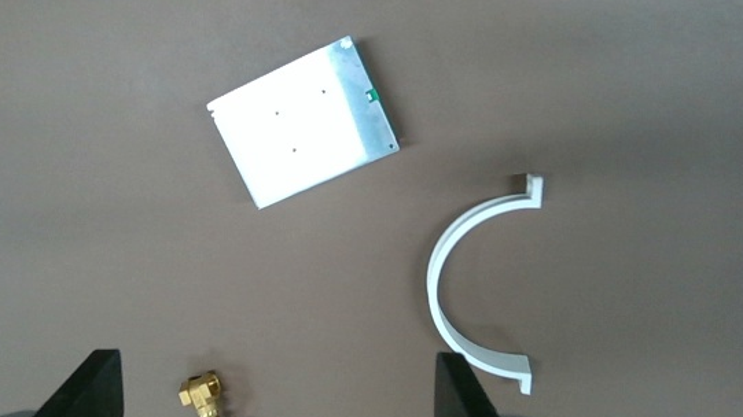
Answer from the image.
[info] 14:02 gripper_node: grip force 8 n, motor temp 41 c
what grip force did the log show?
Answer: 8 n
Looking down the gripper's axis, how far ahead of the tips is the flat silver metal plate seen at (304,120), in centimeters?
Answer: Still 27.2 cm.
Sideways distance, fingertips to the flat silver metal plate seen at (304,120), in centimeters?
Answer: It comes to 0.4 cm to the right.
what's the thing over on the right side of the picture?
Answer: a white c-shaped bracket or clip
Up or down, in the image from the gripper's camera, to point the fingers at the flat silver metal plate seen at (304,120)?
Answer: Up in the wrist-cam view.
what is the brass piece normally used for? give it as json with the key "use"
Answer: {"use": "connecting pipes or hoses"}
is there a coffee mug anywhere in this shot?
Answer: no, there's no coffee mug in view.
